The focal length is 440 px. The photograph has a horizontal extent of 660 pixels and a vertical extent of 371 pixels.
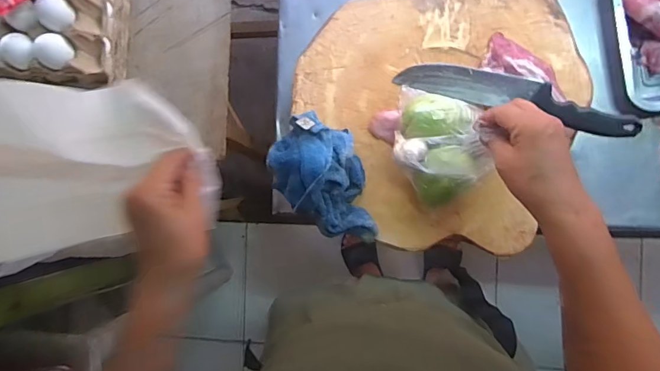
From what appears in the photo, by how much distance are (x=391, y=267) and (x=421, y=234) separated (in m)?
0.777

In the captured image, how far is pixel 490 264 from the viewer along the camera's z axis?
1.355 m

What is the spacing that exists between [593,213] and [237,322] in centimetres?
121.8

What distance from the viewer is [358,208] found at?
2.086 feet

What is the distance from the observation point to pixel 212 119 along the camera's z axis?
0.639m

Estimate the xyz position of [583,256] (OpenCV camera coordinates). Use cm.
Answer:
(22.7, 6.4, 40.1)

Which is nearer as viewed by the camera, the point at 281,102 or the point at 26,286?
the point at 281,102

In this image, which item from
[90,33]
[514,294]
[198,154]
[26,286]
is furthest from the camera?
[514,294]

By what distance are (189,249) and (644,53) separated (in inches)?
28.19

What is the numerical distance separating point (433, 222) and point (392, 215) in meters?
0.058

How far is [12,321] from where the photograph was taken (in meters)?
0.832

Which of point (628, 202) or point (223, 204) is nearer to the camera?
point (628, 202)

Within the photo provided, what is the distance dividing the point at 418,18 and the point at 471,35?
3.14 inches

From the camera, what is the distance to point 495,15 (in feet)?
2.077

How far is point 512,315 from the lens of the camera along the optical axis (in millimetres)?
1335

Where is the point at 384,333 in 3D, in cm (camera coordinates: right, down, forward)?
(4.2, 11.6, 35.0)

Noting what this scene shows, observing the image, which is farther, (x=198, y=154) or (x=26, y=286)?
(x=26, y=286)

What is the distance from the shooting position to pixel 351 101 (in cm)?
65.4

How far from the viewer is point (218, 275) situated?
1380 mm

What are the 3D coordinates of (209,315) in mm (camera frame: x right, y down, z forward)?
(-364, 391, 1341)

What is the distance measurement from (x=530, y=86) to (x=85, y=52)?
59.0cm

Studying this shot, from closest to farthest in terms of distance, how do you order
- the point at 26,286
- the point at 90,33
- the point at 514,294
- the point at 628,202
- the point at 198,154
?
the point at 198,154, the point at 90,33, the point at 628,202, the point at 26,286, the point at 514,294

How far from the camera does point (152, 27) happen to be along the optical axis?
0.656 meters
